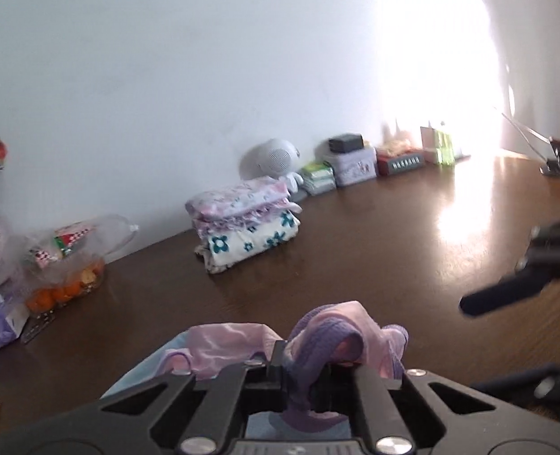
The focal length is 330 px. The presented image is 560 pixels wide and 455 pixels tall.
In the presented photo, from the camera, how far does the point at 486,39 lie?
0.740m

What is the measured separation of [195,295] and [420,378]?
1.314ft

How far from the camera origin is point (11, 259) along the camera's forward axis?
0.468 m

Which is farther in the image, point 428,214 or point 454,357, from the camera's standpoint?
point 428,214

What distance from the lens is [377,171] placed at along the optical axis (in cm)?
71.7

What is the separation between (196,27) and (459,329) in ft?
2.293

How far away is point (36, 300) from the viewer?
1.701 ft

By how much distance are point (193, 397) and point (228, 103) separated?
2.187 feet

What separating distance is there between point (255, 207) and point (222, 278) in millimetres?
112

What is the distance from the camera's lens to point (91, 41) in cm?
53.9

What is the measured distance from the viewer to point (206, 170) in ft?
2.300

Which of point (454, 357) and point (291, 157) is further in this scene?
point (291, 157)

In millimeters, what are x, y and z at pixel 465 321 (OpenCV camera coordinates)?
(174, 84, 267)

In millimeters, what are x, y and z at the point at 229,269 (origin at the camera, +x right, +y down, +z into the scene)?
(-76, 61, 489)

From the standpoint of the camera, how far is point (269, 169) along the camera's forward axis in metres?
0.670

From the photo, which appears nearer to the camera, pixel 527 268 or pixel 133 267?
pixel 527 268

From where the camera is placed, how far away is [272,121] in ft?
2.305

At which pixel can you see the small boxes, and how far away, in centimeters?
(356, 164), 69.4 centimeters
